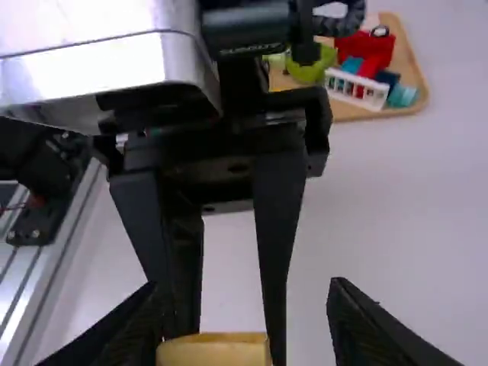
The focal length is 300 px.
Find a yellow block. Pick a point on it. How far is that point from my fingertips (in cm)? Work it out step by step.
Where the fingertips would meet: at (247, 296), depth ≈ 9.5 cm
Yellow block: at (215, 351), depth ≈ 8.3 cm
Ahead = object depth - fingertip depth = 8.3 - 9.5 = -1.2 cm
Right of the fingertips ≈ -0.9 cm
Down from the fingertips ≈ 1.1 cm
Distance = √(ahead² + right² + down²) = √((-1.2)² + (-0.9)² + 1.1²) = 1.9 cm
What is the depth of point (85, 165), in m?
0.465
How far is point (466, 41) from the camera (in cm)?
48.6
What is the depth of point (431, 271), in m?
0.308
